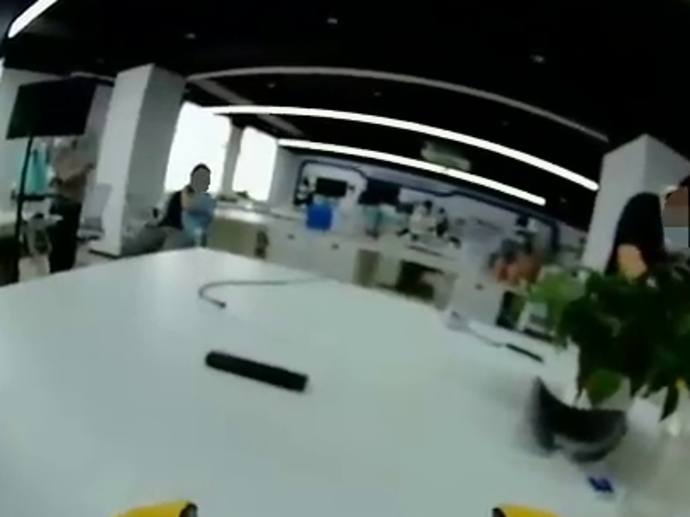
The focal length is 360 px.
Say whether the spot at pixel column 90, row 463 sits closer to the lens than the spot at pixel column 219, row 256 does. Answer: Yes
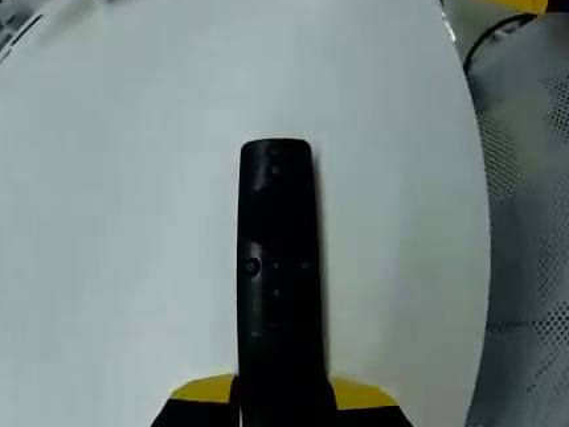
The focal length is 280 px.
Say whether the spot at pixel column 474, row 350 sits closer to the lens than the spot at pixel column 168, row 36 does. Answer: Yes
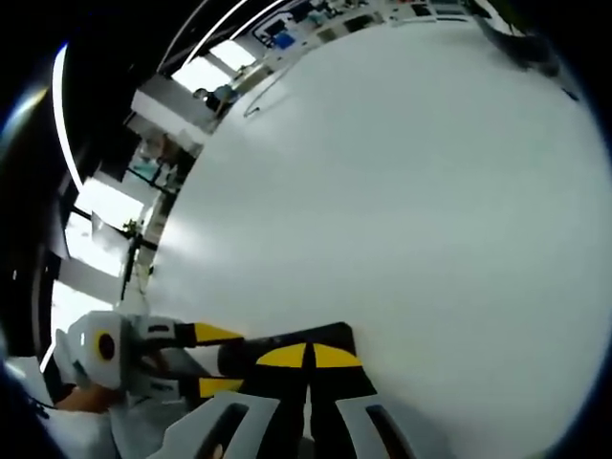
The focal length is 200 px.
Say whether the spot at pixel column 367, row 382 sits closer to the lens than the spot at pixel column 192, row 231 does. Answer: Yes
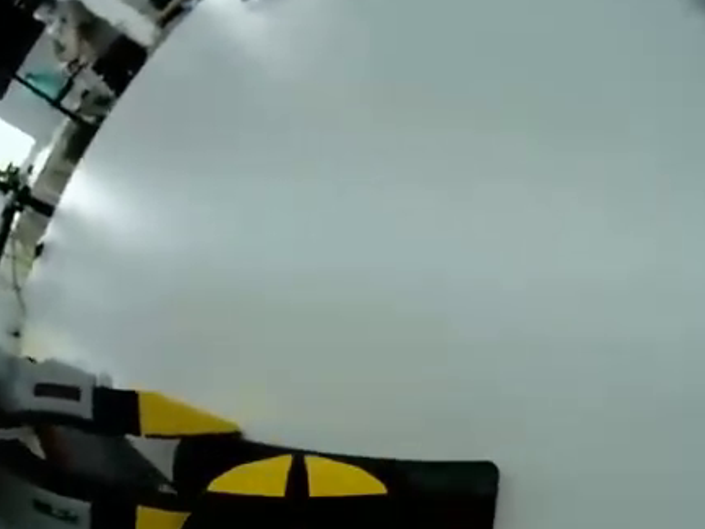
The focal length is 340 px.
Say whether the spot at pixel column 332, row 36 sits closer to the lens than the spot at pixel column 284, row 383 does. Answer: No
